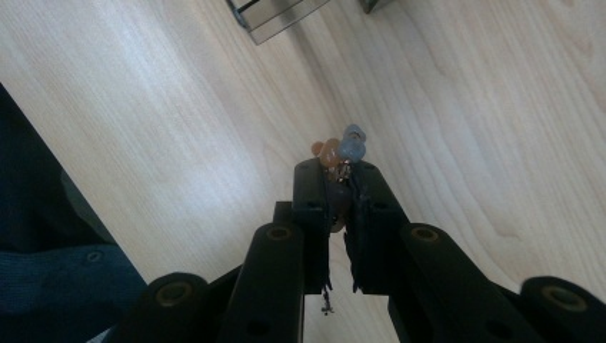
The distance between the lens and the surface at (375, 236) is 7.8 cm.
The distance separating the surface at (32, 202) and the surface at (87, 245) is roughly 6.0 cm.
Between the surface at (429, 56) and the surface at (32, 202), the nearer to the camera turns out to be the surface at (429, 56).
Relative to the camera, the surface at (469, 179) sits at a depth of 22.3 cm.
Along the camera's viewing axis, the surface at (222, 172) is 21.4 cm out.
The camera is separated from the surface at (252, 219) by 22.1 cm.
